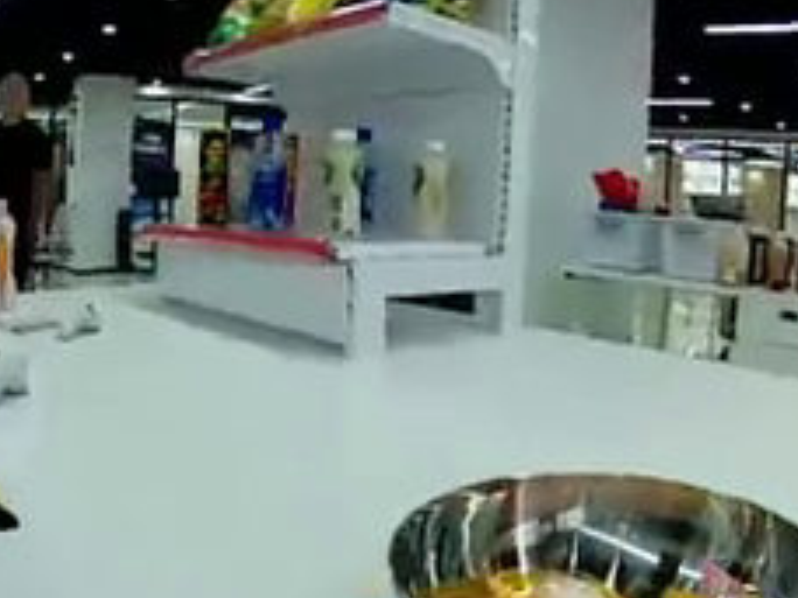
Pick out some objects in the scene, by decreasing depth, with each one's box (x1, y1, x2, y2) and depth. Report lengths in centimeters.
white storage bin: [584, 210, 665, 273]; 294.9 cm
white storage bin: [658, 217, 738, 283]; 268.8 cm
white display shelf: [182, 3, 514, 101]; 118.4 cm
white display shelf: [147, 227, 514, 357]; 107.4 cm

